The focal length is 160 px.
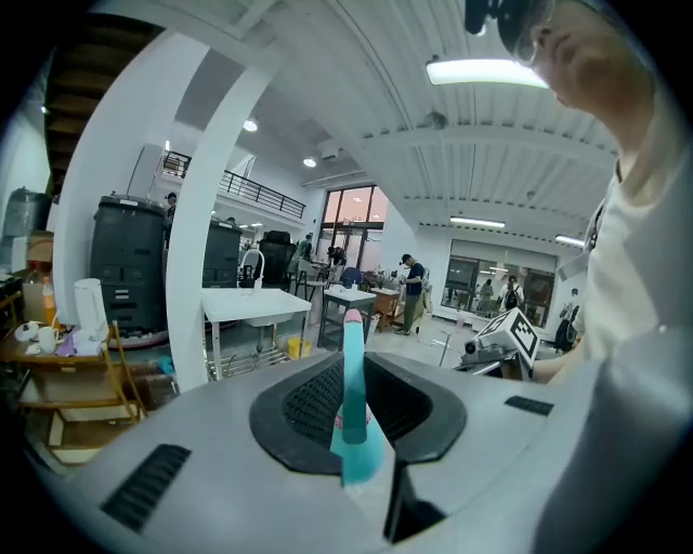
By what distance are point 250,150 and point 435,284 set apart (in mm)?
7965

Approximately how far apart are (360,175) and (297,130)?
105.96 inches

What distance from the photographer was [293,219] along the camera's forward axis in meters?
7.045

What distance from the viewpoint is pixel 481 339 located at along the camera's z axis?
20.0cm

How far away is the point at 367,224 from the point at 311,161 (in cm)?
332.4

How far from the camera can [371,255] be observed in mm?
5694

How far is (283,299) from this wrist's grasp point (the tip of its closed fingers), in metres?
1.200

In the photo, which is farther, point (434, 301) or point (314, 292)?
point (434, 301)

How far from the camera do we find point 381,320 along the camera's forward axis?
9.613ft

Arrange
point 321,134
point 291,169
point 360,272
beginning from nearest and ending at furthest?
point 360,272, point 321,134, point 291,169

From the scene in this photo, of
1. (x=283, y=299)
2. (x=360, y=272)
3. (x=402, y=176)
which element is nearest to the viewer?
(x=283, y=299)

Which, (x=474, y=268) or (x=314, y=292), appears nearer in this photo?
(x=314, y=292)

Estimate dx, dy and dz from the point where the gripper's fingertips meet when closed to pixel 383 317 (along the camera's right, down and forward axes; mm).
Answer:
(622, 744, 2822)

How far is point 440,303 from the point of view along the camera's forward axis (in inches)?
175.09

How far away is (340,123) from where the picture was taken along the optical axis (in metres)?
1.420

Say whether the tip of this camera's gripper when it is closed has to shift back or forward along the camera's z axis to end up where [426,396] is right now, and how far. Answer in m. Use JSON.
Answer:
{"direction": "back", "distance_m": 0.055}

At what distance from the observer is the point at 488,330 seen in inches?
8.19

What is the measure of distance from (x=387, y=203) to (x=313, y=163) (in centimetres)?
332.6

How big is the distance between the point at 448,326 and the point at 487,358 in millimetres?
4577

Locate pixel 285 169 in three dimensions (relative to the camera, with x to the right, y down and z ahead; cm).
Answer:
(-275.0, -450.9, 600.1)

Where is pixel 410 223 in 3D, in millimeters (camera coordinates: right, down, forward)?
(1718, -1445, 4323)

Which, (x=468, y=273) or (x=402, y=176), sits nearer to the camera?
(x=402, y=176)

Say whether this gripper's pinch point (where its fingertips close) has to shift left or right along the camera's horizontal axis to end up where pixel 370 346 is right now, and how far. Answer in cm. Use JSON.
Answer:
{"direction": "right", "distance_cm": 30.0}

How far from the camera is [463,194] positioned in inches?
97.05

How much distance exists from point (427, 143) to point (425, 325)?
3.621 metres

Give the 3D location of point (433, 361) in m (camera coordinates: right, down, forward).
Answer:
(1.213, 1.267, 2.048)

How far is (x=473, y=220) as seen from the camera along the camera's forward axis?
9.278 ft
